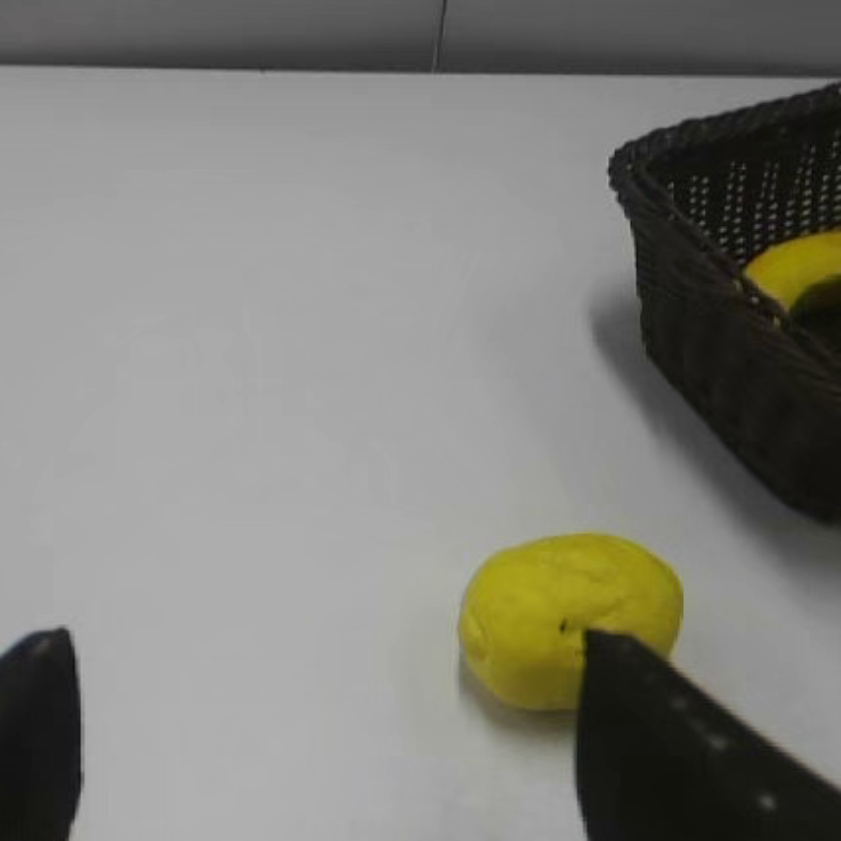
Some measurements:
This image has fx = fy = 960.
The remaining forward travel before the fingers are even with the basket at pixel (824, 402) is 24.6 centimetres.
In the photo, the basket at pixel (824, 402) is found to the right of the gripper.
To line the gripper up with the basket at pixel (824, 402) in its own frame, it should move 18.8 centimetres to the right and 4.0 centimetres down.
